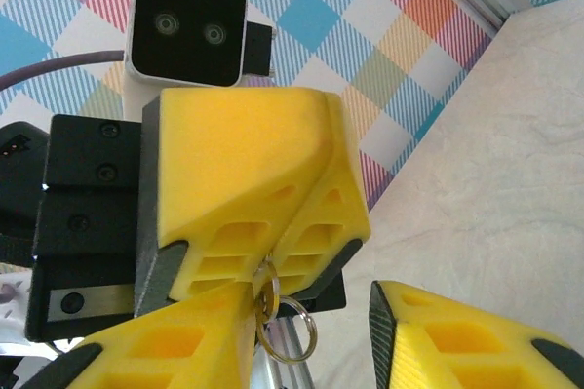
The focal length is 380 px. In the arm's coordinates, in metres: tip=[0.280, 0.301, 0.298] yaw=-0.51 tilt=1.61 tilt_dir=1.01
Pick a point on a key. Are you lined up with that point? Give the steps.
Key: pixel (265, 290)
Going straight down, the gripper lands at: (313, 300)
Gap right in the picture ≈ -0.008 m
Gap up in the picture ≈ 0.004 m
Picture right, in the arm's axes = (cos(yaw), sin(yaw)) = (cos(-0.51), sin(-0.51)) = (0.873, -0.488)
Picture up, in the arm's axes = (-sin(yaw), cos(yaw)) = (0.488, 0.873)
Move = gap right · picture right + gap up · picture up = -0.008 · (0.873, -0.488) + 0.004 · (0.488, 0.873) = (-0.005, 0.007) m
Goal = tip + move = (0.280, 0.301) + (-0.005, 0.007) = (0.275, 0.308) m
Distance to move = √((-0.005)² + 0.007²) = 0.009 m
Lined up (within 0.02 m)? 0.009 < 0.02, so yes
